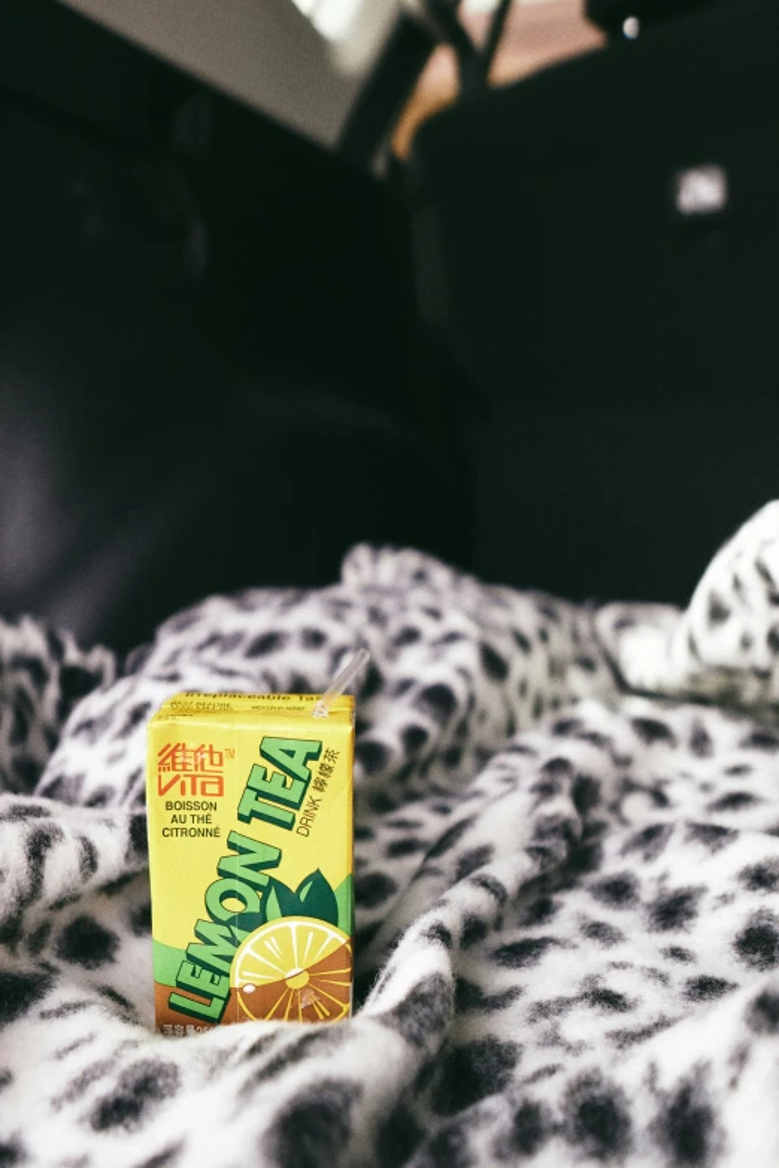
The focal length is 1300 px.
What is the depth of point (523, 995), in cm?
44.4
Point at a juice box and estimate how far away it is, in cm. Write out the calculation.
Pixel: (251, 858)
Endpoints: (248, 1019), (251, 694)
Size in pixels = √((251 − 248)² + (1019 − 694)²) = 325 px
Physical size ≈ 10.4 cm
Depth = focal length × physical size ÷ size in pixels = 1300 × 10.4 ÷ 325 = 41.6 cm
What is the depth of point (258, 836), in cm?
41.4
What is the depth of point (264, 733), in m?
0.406
